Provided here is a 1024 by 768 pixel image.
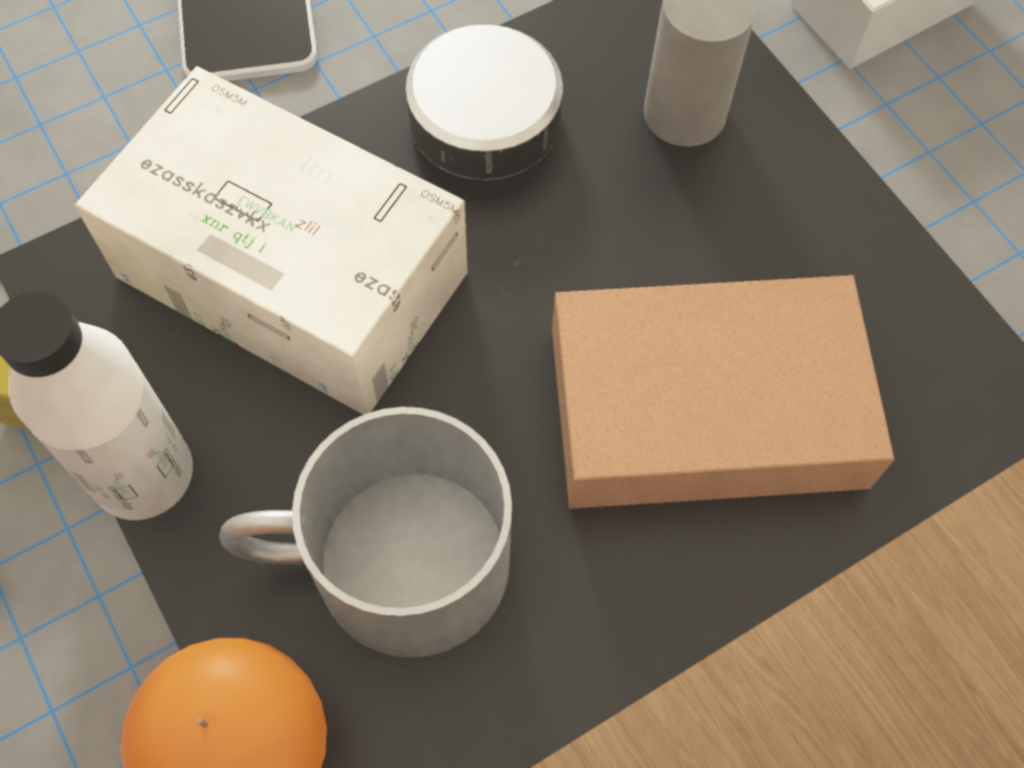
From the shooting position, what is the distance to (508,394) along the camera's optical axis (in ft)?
1.982

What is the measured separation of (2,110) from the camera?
0.676m

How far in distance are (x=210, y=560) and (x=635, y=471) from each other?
20.5 centimetres

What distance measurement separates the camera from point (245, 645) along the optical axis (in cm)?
49.2

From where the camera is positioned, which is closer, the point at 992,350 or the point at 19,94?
the point at 992,350

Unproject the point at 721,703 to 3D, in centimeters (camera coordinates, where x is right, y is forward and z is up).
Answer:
(24.3, 138.1, -37.0)

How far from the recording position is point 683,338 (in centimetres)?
57.2

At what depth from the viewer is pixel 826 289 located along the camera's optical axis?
585 mm

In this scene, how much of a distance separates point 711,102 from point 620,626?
0.281 metres

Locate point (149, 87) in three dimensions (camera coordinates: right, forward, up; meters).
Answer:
(-0.208, 0.684, 0.170)

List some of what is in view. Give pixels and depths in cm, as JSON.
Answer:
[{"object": "can", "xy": [484, 101], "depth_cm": 63.8}, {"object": "bottle", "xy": [92, 408], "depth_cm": 47.3}]

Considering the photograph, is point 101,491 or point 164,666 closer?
point 164,666

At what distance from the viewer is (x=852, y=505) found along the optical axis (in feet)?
1.908

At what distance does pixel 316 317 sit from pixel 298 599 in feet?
0.435

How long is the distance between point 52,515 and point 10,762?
0.114 metres

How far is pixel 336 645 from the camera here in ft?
1.804

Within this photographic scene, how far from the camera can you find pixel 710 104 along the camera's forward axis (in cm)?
63.8

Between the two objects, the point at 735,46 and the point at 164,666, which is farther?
the point at 735,46
